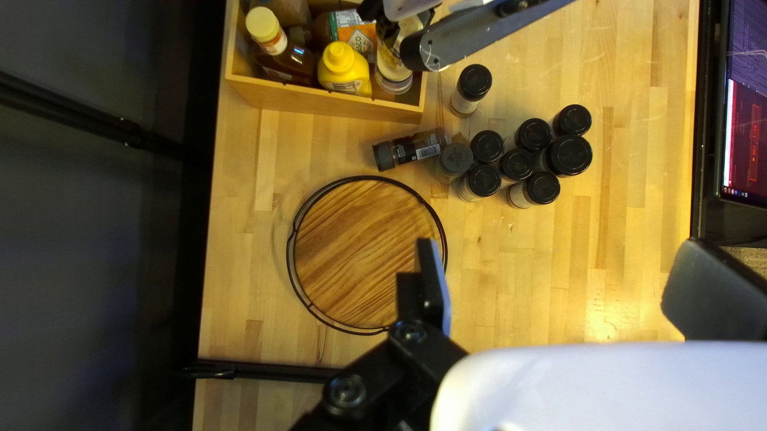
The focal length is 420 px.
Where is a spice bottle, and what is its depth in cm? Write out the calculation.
Position in the image: (408, 149)
Opposite edges: (375, 159), (446, 137)
Apparent span = √((446 - 375)² + (159 - 137)²) = 74 px
Real span ≈ 11.5 cm
Distance from the camera = focal length · real span / apparent span = 420 · 11.5 / 74 = 65.3 cm
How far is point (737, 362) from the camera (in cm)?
7.7
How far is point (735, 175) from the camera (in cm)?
66.5
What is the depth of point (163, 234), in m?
0.81
